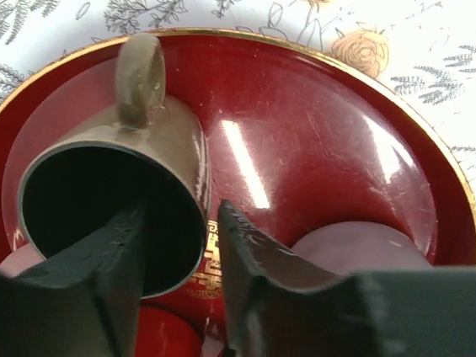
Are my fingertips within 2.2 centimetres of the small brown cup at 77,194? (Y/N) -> N
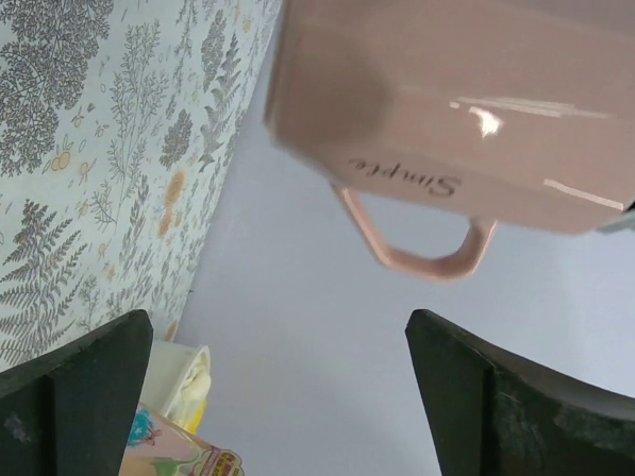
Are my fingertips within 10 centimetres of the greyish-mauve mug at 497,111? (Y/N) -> Y
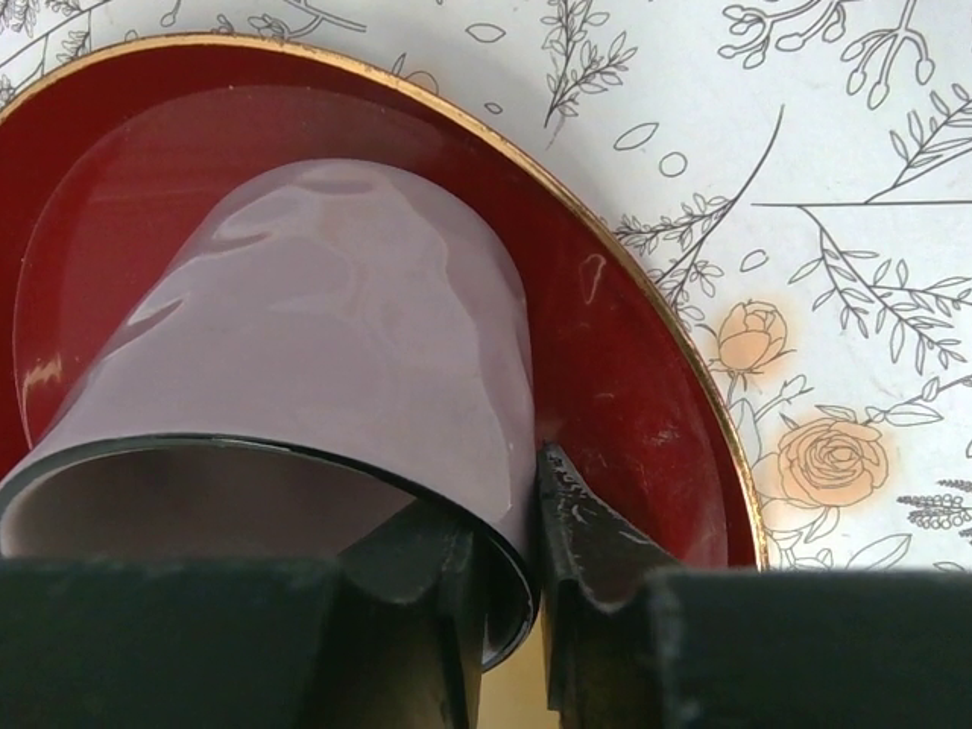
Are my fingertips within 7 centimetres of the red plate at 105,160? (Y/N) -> N
